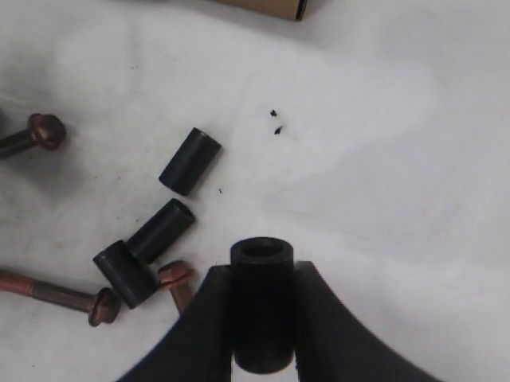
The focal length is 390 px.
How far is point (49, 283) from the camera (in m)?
0.209
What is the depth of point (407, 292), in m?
0.213
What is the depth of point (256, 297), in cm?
10.0
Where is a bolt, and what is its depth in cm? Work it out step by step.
Position in the image: (176, 274)
Opposite edges: (171, 291), (194, 273)
Size in the image = sqrt((194 - 171)**2 + (291 - 273)**2) = 29 px
Actual size ~ 1.5 cm
Depth = focal length * actual size / size in the image = 390 * 1.5 / 29 = 20.2 cm
